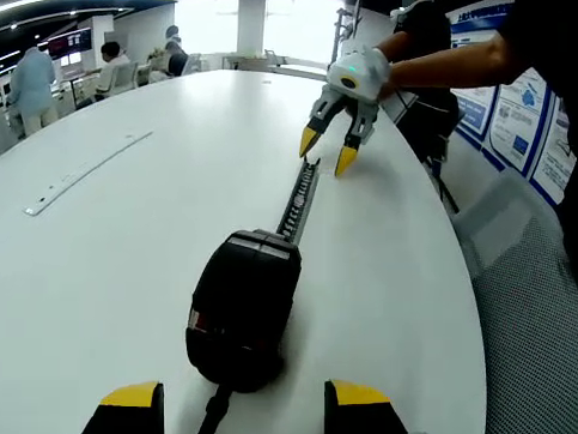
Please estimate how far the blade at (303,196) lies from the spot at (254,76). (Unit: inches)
45.1 in.
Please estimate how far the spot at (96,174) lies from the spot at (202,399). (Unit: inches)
14.7 in.
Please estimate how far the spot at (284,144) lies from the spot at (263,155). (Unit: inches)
2.4 in.
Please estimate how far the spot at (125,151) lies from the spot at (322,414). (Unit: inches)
18.9 in.
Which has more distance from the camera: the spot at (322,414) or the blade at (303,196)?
The blade at (303,196).
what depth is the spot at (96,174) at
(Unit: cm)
31.8 cm.
